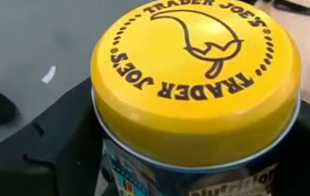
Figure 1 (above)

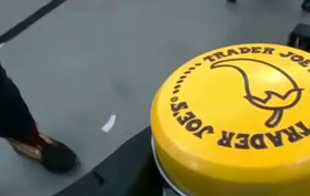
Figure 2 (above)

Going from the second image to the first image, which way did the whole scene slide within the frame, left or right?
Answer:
left
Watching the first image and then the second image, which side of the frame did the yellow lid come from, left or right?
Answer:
left
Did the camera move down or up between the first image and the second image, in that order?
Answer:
up
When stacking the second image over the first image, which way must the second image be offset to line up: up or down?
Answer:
up
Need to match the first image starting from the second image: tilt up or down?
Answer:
down
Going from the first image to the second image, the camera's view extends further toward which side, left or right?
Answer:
left
